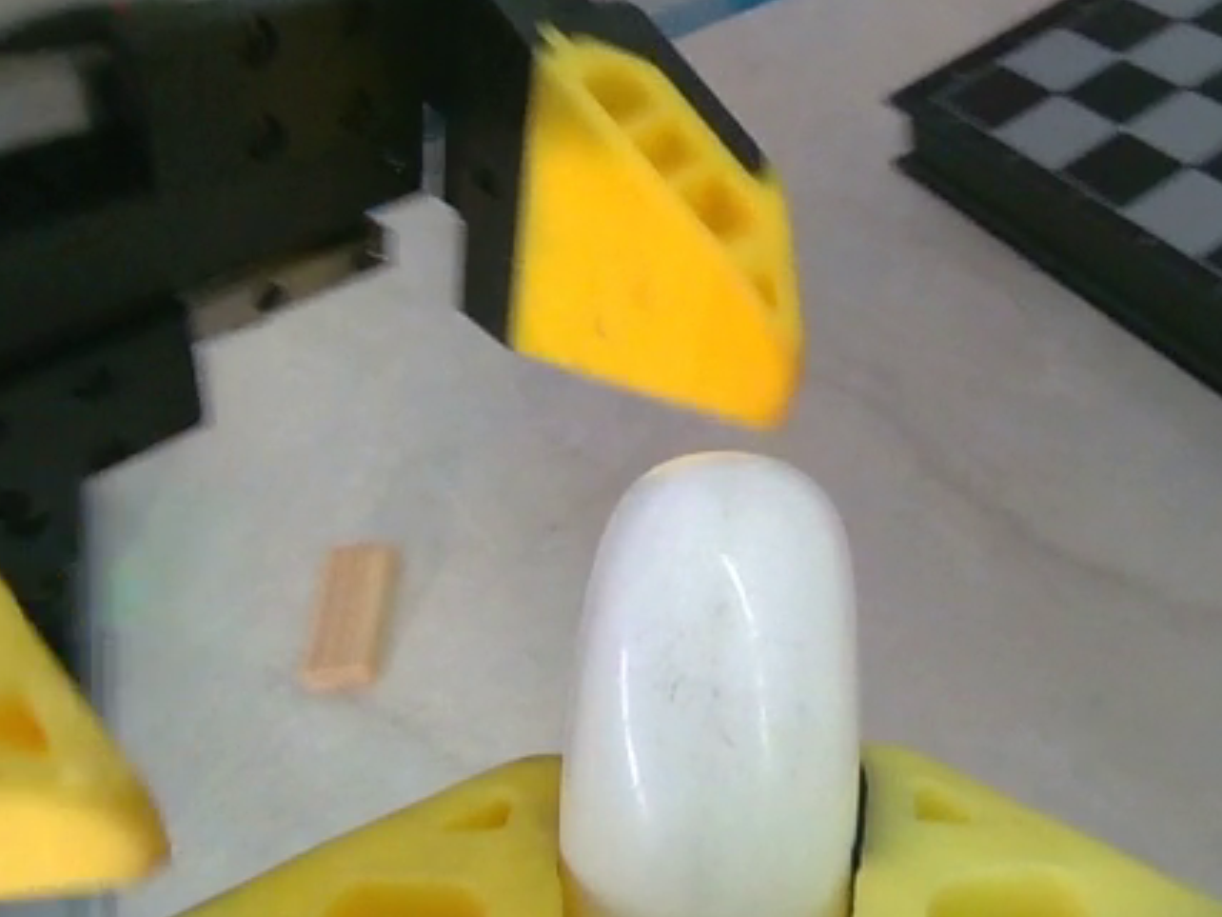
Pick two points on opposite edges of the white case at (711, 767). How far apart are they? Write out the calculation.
True span ≈ 1.9 cm
Endpoints: (563, 767), (857, 767)
Span in the image = 857 - 563 = 294 px
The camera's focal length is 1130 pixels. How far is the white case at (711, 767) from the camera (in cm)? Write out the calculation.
Distance from the camera = focal length · true span / span in the image = 1130 · 1.9 / 294 = 7.3 cm
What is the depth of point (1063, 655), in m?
0.394
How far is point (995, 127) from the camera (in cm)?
52.5
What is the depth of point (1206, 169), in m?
0.477
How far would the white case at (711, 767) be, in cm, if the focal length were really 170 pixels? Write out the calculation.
Distance from the camera = focal length · true span / span in the image = 170 · 1.9 / 294 = 1.1 cm
